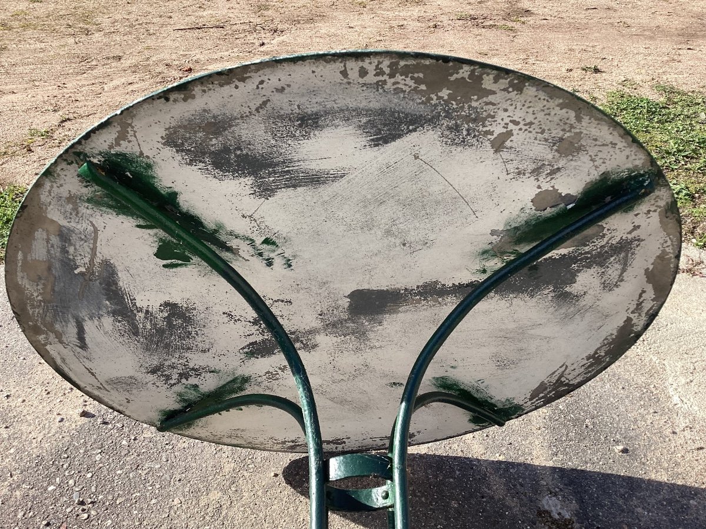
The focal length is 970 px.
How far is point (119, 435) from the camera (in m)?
1.86
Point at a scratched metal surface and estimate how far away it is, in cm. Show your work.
Location: (342, 244)
Edges: (10, 269), (678, 225)
Size in the image = √((678 - 10)² + (269 - 225)²) = 669 px
True size ≈ 88.0 cm
Depth = focal length · true size / size in the image = 970 · 88.0 / 669 = 127.6 cm
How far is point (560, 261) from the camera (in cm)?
134.0
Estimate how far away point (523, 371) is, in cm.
147.7
